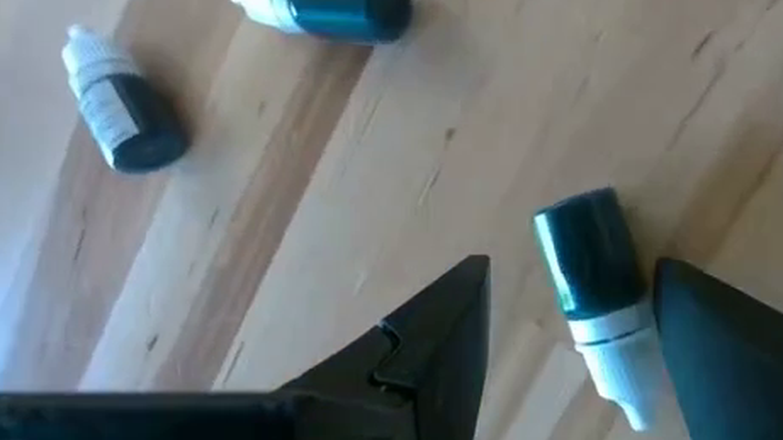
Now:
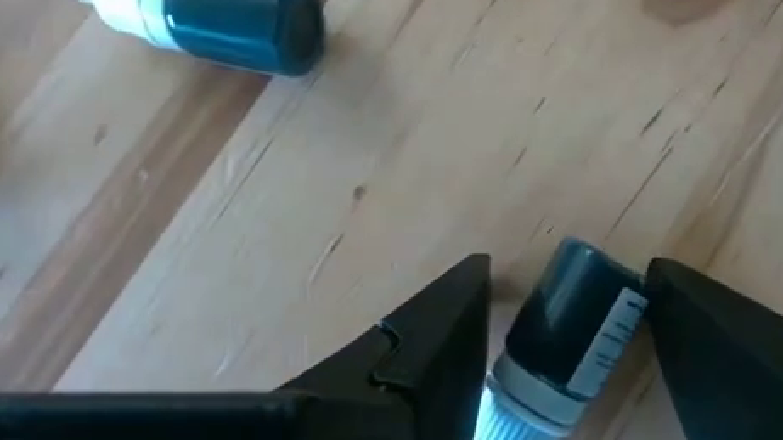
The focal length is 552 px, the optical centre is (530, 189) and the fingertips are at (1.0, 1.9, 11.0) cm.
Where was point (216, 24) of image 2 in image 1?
[324, 10]
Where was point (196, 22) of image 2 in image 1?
[310, 10]
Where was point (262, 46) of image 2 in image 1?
[359, 23]
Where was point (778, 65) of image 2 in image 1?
out of view
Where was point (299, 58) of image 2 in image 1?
[389, 28]
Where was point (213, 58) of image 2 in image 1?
[327, 37]
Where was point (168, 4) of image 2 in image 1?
out of view
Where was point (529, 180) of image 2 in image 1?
[592, 107]
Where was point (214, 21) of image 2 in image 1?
[323, 7]
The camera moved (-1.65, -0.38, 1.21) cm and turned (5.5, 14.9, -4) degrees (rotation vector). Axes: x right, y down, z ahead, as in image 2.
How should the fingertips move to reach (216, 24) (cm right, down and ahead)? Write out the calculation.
Match in image 1: (324, 10)
Lens distortion: small
With the camera's turn undone = (324, 10) rotated by (-5.5, -14.9, 4) degrees = (162, 26)
Disparity in x = 162 − 216 = -54 px
Pixels from centre = 162 − 530 = -368 px
Depth = (focal length × move right − pixels from centre × move ahead) ÷ disparity = (552 × (-1.65) − (-368) × 1.21) ÷ (-54) = (-910.8 − (-445.28)) ÷ (-54) = -465.52 ÷ (-54) = 8.6 cm
Right of the camera = (x − centre x) × depth ÷ focal length = (216 − 530) × 8.6 ÷ 552 = -4.9 cm
Down from the camera = (y − centre y) × depth ÷ focal length = (24 − 189) × 8.6 ÷ 552 = -2.6 cm
From the fingertips = (right, down, depth) − fingertips = (-4.9, -2.6, 8.6) − (1.0, 1.9, 11.0) = (-5.9, -4.5, -2.4) cm
Is that point where the fingertips would close? no
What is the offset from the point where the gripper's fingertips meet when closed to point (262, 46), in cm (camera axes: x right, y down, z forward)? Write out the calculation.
Match in image 1: (359, 23)
Lens distortion: small
With the camera's turn undone = (359, 23) rotated by (-5.5, -14.9, 4) degrees = (203, 45)
Disparity in x = 203 − 262 = -59 px
Pixels from centre = 203 − 530 = -327 px
Depth = (focal length × move right − pixels from centre × move ahead) ÷ disparity = (552 × (-1.65) − (-327) × 1.21) ÷ (-59) = (-910.8 − (-395.67)) ÷ (-59) = -515.13 ÷ (-59) = 8.7 cm
Right of the camera = (x − centre x) × depth ÷ focal length = (262 − 530) × 8.7 ÷ 552 = -4.2 cm
Down from the camera = (y − centre y) × depth ÷ focal length = (46 − 189) × 8.7 ÷ 552 = -2.3 cm
From the fingertips = (right, down, depth) − fingertips = (-4.2, -2.3, 8.7) − (1.0, 1.9, 11.0) = (-5.2, -4.2, -2.3) cm
Is that point where the fingertips would close? no
